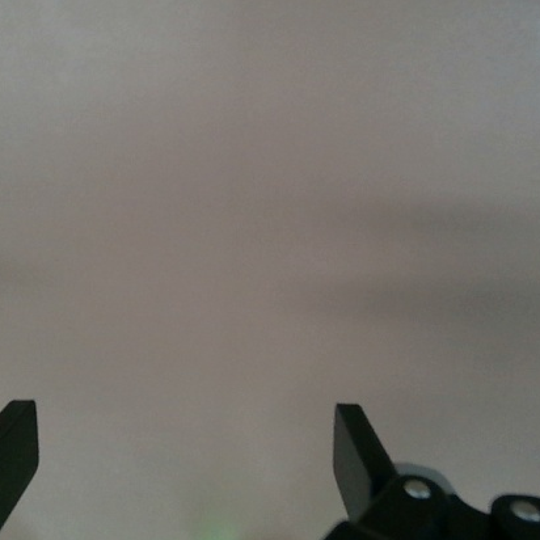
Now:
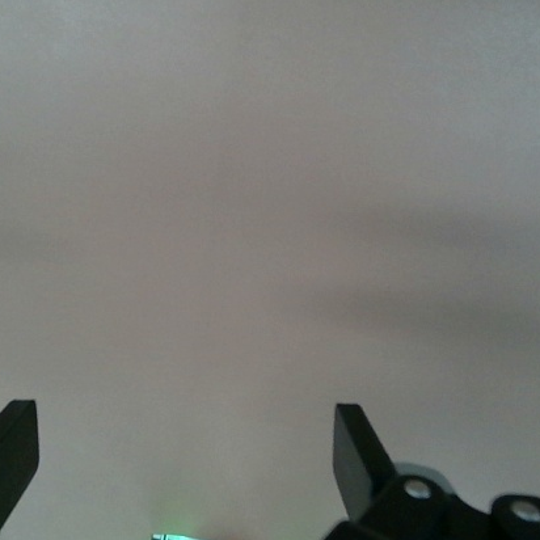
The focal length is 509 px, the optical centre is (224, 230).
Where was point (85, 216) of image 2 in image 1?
[103, 237]
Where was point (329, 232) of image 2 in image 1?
[344, 231]
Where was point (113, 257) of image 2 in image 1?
[133, 274]
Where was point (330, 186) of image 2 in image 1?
[341, 186]
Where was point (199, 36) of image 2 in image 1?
[200, 51]
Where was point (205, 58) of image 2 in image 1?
[207, 72]
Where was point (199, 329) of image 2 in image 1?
[224, 338]
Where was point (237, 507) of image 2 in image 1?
[277, 513]
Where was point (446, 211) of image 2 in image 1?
[456, 200]
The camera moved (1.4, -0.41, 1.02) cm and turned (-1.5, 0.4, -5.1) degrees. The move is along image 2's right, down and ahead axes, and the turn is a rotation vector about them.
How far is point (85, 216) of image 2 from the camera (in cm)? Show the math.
Match in image 1: (103, 237)
Lens distortion: small
Without the rotation = (103, 237) rotated by (1.5, -0.4, 5.1) degrees = (100, 213)
Shift in x = 100 − 85 = 15 px
Pixels from centre = 100 − 224 = -124 px
Depth = (focal length × move right − pixels from centre × move ahead) ÷ shift = (509 × 1.4 − (-124) × 1.02) ÷ 15 = (712.6 − (-126.48)) ÷ 15 = 839.08 ÷ 15 = 55.9 cm
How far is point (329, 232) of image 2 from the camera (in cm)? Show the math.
Match in image 1: (344, 231)
Lens distortion: small
Without the rotation = (344, 231) rotated by (1.5, -0.4, 5.1) degrees = (340, 228)
Shift in x = 340 − 329 = 11 px
Pixels from centre = 340 − 224 = 116 px
Depth = (focal length × move right − pixels from centre × move ahead) ÷ shift = (509 × 1.4 − 116 × 1.02) ÷ 11 = (712.6 − 118.32) ÷ 11 = 594.28 ÷ 11 = 54.0 cm
